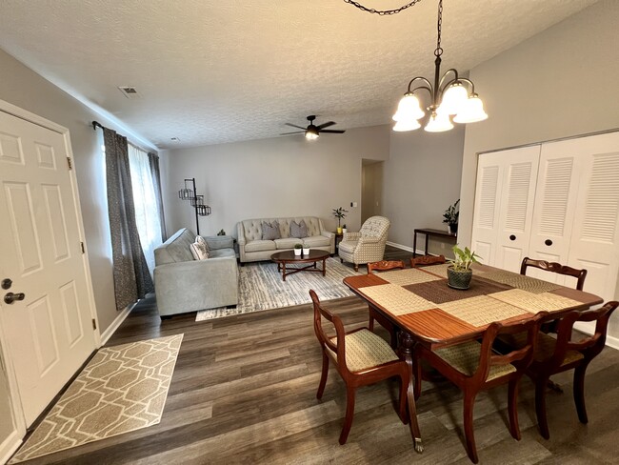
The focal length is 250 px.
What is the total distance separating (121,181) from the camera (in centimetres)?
309

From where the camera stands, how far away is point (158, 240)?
15.0ft

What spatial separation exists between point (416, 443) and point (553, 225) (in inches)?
101

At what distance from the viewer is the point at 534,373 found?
150 centimetres

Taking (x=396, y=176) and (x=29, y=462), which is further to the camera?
(x=396, y=176)

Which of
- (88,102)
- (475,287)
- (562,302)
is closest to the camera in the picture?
(562,302)

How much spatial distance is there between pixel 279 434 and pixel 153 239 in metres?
3.86

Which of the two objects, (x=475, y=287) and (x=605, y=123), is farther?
(x=605, y=123)

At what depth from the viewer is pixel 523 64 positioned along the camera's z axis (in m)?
2.71

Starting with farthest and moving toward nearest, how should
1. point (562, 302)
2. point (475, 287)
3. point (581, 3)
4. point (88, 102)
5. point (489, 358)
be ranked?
point (88, 102), point (581, 3), point (475, 287), point (562, 302), point (489, 358)

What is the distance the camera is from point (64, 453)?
1.46m

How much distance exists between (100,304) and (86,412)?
1.15 metres

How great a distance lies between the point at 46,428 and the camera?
1629mm

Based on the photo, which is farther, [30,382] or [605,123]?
[605,123]

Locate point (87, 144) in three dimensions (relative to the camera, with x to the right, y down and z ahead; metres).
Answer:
(-2.26, -0.90, 2.56)

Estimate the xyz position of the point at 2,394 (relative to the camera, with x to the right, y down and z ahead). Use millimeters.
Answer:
(-1772, 931, 1450)

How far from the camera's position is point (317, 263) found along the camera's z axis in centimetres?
521

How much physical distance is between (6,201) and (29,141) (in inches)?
19.8

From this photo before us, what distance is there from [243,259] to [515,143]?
4645 mm

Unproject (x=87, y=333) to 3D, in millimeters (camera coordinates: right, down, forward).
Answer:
(-2064, 942, 2334)

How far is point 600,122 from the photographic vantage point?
7.25 ft

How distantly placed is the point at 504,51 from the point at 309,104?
93.4 inches

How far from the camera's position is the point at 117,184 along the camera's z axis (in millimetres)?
2998
